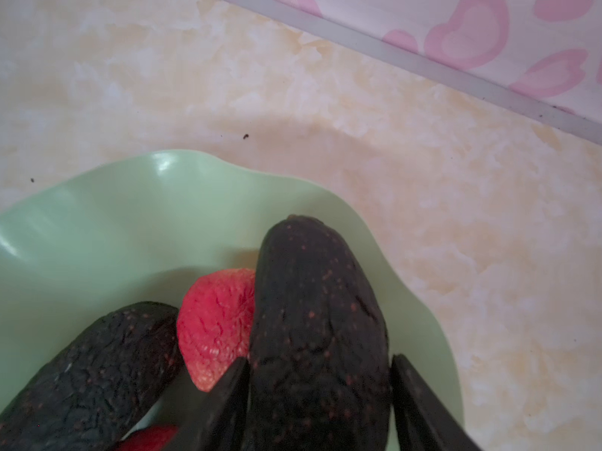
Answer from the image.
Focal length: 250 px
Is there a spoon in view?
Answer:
No, there is no spoon in view.
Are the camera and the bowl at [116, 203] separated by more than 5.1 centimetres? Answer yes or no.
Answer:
yes
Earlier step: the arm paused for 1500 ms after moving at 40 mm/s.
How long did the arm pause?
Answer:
The arm paused for 1500 ms.
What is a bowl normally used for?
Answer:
Holding food
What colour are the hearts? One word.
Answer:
Pink
